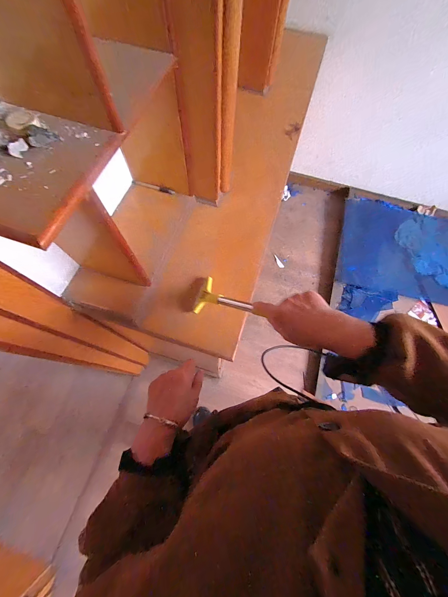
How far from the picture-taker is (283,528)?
11.69 inches

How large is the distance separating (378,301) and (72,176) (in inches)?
54.50

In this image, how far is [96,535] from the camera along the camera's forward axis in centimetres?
27.2

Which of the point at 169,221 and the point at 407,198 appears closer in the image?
the point at 169,221

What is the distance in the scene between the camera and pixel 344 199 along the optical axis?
4.635ft

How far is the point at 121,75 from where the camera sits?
0.541 meters

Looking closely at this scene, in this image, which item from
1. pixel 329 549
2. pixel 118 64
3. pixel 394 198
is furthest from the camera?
pixel 394 198

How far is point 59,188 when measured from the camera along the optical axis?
0.283 m

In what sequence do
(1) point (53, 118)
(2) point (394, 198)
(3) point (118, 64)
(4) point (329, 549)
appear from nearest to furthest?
(4) point (329, 549) → (1) point (53, 118) → (3) point (118, 64) → (2) point (394, 198)

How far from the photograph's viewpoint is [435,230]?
4.045 feet

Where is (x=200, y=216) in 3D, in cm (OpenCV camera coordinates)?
(-6.7, -23.1, 66.4)

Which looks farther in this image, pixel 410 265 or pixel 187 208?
pixel 410 265

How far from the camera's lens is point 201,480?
1.086ft

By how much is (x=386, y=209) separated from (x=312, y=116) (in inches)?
26.09

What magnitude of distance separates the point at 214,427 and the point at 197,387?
0.221 feet

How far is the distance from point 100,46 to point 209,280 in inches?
21.47

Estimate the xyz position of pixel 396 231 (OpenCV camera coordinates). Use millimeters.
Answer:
(942, -368, 1287)

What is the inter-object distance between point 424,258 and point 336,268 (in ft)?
1.428

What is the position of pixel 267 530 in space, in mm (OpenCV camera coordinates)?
(55, 295, 299)

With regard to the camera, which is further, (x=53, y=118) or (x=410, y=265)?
(x=410, y=265)

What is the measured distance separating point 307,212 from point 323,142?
15.11 inches

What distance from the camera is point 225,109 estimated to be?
0.493 meters

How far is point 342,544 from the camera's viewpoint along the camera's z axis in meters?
0.276
